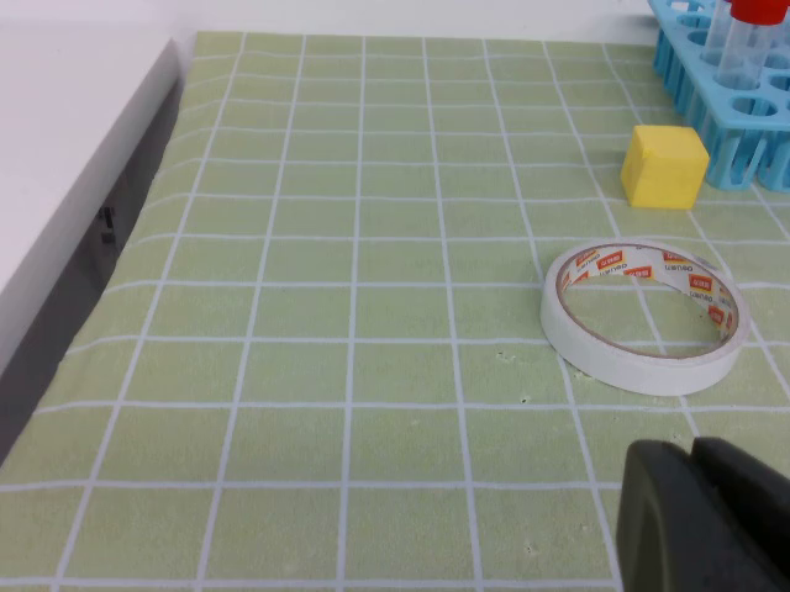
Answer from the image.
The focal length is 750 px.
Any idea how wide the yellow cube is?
1.9 inches.
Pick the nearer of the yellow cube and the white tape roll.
The white tape roll.
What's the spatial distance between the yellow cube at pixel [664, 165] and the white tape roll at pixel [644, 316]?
4.3 inches.
